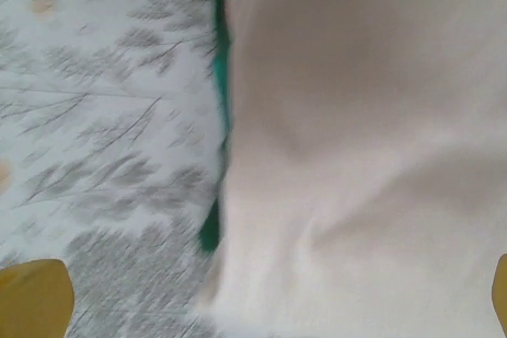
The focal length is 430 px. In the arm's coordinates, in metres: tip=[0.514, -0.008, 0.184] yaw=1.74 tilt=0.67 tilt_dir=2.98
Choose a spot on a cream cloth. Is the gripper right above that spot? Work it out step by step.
Cream cloth: at (429, 48)
Where the gripper would land: (235, 244)
Gap right in the picture ≈ 0.089 m
Gap up in the picture ≈ 0.083 m
Picture right, in the arm's axes = (cos(yaw), sin(yaw)) = (cos(1.74), sin(1.74)) = (-0.168, 0.986)
Picture up, in the arm's axes = (-sin(yaw), cos(yaw)) = (-0.986, -0.168)
Move = gap right × picture right + gap up × picture up = 0.089 × (-0.168, 0.986) + 0.083 × (-0.986, -0.168) = (-0.097, 0.074) m
Target = tip + move = (0.514, -0.008) + (-0.097, 0.074) = (0.417, 0.066) m
Length of the move = √((-0.097)² + 0.074²) = 0.122 m
Lined up (within 0.02 m)? 0.122 ≥ 0.02, so no
